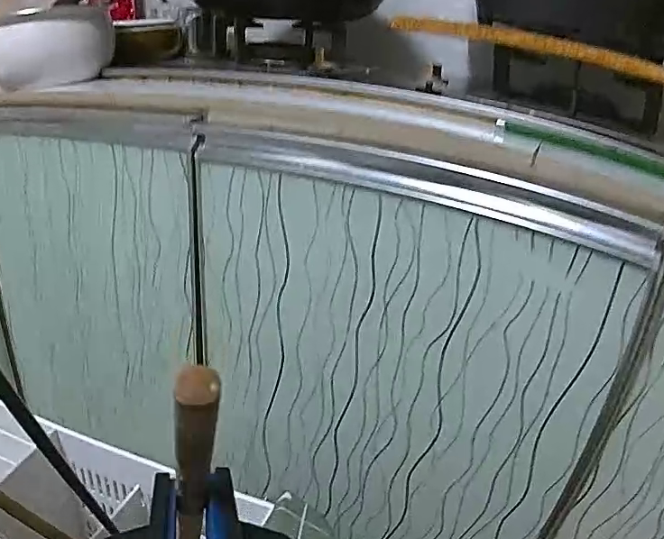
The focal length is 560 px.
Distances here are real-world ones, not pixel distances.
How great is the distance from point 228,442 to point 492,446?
1.140 feet

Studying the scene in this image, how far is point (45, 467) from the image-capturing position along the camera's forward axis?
0.893 feet

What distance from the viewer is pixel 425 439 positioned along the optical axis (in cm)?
54.1

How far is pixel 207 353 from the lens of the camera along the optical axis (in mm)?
644

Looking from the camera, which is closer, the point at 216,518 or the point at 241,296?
the point at 216,518

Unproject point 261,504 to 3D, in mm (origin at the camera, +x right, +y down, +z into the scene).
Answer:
(-32, 115, 255)

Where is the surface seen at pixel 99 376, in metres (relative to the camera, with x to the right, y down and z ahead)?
(-0.347, 0.158, 0.770)

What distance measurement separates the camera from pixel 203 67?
657mm

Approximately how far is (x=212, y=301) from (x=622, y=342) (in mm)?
428

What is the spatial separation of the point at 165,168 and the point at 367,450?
14.73 inches

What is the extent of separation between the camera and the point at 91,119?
0.592 meters

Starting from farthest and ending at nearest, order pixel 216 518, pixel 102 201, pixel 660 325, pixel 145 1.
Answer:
pixel 145 1 → pixel 102 201 → pixel 660 325 → pixel 216 518

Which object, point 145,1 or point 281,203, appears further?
point 145,1

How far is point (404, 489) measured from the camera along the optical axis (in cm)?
57.3

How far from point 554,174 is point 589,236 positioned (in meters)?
0.054

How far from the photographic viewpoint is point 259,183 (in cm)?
53.1

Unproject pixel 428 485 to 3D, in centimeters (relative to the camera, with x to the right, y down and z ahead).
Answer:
(11.2, 22.2, 55.7)

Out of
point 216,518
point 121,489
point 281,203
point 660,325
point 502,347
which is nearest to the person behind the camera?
point 216,518

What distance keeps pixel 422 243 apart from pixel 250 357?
251 mm

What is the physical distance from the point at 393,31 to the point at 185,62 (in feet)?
1.393

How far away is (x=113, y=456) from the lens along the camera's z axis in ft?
0.900

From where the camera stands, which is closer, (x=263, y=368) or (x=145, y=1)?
(x=263, y=368)

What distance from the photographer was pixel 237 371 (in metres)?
0.631
